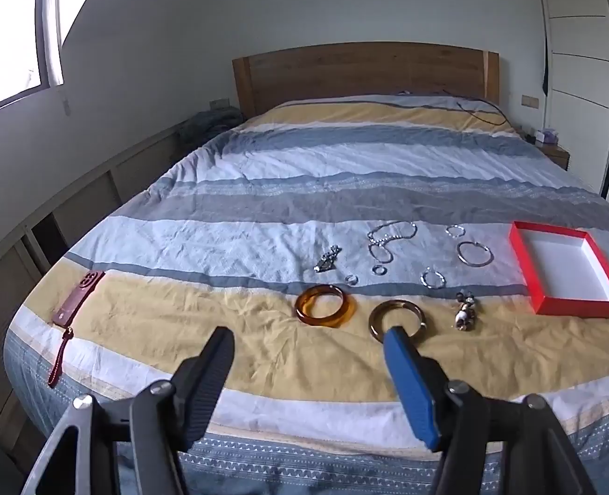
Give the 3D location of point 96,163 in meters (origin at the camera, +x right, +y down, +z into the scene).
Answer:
(-1.122, -0.460, 1.199)

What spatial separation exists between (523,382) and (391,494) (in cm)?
20.9

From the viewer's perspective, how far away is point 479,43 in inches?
50.42

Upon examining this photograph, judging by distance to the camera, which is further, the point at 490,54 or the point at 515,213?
the point at 490,54

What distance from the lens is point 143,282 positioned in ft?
1.524

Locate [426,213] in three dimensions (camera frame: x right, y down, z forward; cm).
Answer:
(25.0, -7.1, 54.6)

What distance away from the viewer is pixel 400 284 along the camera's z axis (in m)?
0.403

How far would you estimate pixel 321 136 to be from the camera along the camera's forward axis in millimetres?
1055

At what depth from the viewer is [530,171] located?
0.690m

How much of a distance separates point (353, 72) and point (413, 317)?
5.812 feet

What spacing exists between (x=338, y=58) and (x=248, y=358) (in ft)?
6.128

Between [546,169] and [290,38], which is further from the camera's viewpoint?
[290,38]

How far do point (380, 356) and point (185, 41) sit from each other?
2.353 metres

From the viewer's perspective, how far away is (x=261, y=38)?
1576 millimetres

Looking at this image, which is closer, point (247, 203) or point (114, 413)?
point (114, 413)

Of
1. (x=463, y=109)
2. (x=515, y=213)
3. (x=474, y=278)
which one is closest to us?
(x=474, y=278)

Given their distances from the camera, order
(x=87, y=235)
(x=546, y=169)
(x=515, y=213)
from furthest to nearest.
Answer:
(x=546, y=169)
(x=87, y=235)
(x=515, y=213)

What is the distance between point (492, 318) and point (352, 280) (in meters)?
0.219

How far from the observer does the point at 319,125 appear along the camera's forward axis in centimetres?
121.0

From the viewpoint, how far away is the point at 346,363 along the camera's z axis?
0.313 m

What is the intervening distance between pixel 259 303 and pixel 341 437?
0.738 ft

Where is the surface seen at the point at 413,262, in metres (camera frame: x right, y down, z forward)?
(0.175, 0.024, 0.438)

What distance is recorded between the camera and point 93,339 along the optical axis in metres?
0.359
